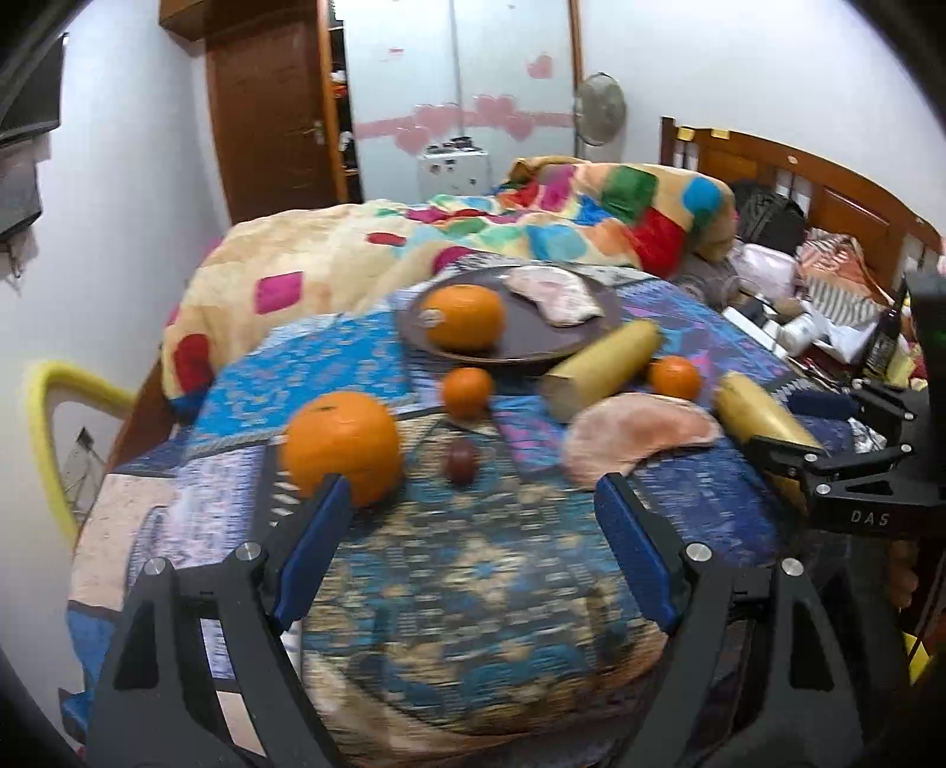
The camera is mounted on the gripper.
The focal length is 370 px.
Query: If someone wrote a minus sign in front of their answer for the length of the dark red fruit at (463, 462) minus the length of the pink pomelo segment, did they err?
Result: no
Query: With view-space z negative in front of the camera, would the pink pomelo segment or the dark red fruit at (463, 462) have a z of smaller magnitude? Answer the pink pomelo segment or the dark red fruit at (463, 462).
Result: the dark red fruit
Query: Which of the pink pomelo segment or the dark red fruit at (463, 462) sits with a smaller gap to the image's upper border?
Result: the pink pomelo segment
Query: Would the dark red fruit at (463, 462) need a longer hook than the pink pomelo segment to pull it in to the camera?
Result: no
